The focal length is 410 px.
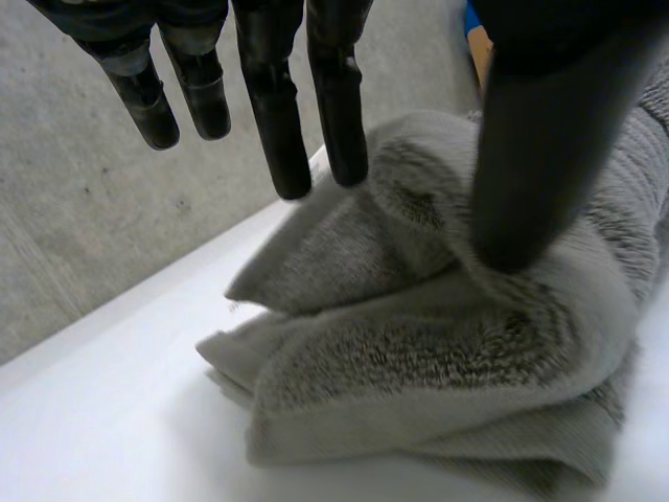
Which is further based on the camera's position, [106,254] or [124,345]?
[106,254]

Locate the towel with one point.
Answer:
[418, 356]

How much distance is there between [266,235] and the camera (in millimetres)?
588

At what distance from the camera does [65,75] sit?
565 mm

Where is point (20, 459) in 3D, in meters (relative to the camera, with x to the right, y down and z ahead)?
(-0.217, 0.141, 0.280)

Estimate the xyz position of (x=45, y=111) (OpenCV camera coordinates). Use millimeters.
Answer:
(-392, -194, 549)

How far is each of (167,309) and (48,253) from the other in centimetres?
23.2

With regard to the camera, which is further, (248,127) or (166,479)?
(248,127)

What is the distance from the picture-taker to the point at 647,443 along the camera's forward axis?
0.506ft

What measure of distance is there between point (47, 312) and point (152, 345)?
0.279m

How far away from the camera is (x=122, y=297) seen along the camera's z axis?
0.589m

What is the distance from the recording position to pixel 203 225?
693 millimetres

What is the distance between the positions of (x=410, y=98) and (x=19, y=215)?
87.4 cm

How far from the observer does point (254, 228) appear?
65.4cm

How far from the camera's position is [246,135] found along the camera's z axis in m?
0.748

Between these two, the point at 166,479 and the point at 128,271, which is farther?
the point at 128,271

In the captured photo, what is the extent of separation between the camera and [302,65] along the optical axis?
2.725 ft

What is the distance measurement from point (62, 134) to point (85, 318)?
0.841 feet
